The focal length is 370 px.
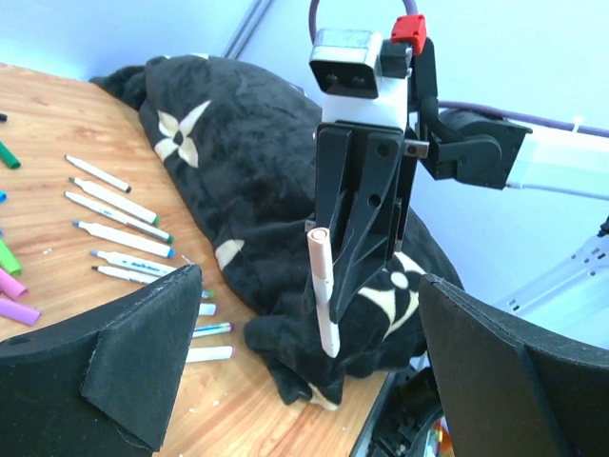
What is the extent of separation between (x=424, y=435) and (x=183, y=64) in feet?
2.233

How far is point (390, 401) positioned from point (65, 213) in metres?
0.468

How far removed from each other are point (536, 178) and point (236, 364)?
349 millimetres

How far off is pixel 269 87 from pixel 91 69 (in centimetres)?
33.8

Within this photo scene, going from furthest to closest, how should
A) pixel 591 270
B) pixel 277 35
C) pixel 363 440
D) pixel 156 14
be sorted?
pixel 277 35
pixel 156 14
pixel 363 440
pixel 591 270

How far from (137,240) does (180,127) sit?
0.802 ft

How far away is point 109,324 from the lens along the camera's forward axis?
87 millimetres

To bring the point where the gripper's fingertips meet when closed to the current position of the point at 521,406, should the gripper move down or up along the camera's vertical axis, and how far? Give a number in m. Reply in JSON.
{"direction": "down", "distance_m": 0.017}

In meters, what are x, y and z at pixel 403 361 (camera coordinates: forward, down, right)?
(0.463, 0.162, 0.117)

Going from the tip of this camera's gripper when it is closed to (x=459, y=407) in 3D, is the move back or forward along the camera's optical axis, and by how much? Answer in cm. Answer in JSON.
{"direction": "back", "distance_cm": 4.3}

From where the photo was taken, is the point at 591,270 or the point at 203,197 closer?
the point at 591,270

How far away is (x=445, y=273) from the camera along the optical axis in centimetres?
51.3

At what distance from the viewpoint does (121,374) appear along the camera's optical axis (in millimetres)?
88

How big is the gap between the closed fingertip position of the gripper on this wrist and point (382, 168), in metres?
0.116

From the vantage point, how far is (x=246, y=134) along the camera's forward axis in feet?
1.738

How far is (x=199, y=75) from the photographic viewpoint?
604mm

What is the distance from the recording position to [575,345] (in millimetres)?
78

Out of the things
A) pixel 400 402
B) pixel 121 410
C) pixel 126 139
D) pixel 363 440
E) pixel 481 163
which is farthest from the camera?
pixel 126 139

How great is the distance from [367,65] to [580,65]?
0.629m

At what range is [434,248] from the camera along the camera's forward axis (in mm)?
522

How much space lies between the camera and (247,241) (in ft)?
1.582

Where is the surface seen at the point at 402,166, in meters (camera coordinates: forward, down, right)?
(0.268, -0.047, 0.066)

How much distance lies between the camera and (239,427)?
0.346m

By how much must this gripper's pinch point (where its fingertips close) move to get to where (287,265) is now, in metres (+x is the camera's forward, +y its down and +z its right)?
(0.290, 0.021, -0.026)

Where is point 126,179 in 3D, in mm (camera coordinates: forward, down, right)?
(516, -73, -258)

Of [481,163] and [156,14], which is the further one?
[156,14]

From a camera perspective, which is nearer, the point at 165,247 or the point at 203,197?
the point at 165,247
